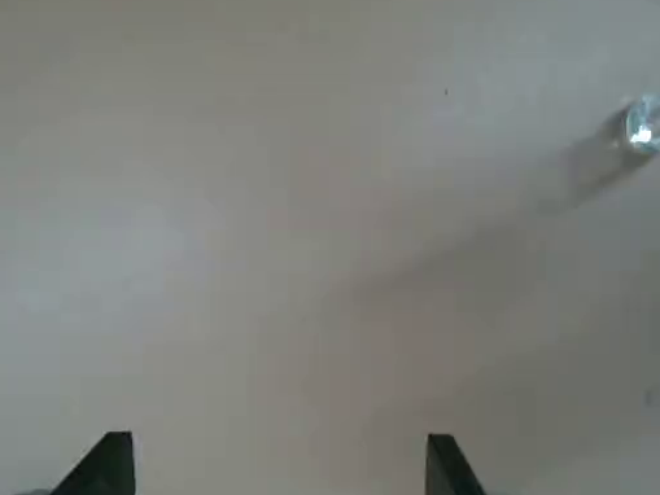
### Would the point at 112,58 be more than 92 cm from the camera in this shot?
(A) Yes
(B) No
B

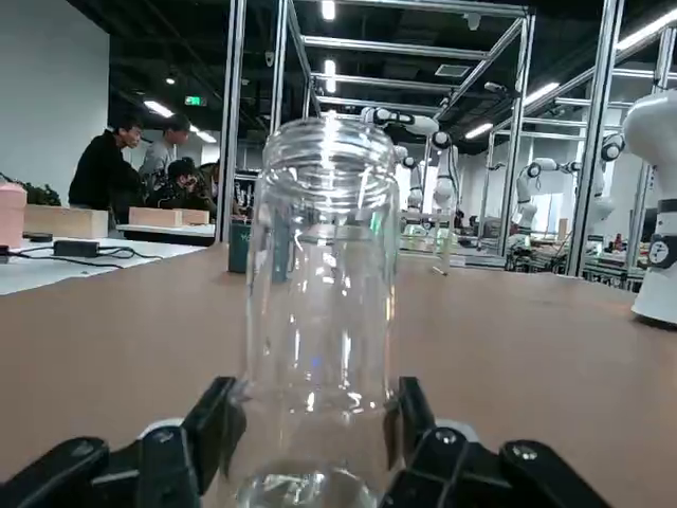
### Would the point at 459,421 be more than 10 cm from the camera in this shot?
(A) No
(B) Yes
B

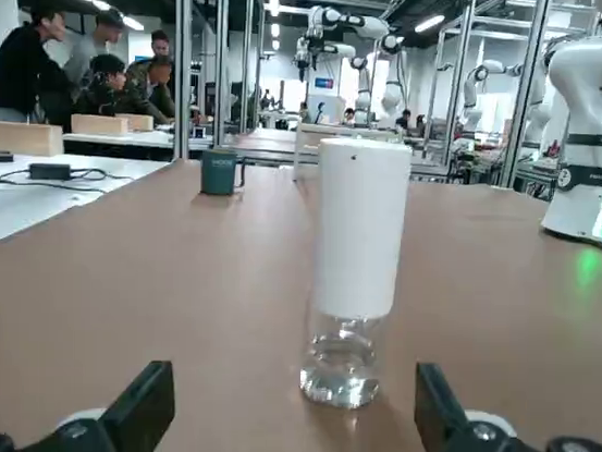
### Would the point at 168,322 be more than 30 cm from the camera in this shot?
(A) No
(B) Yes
B

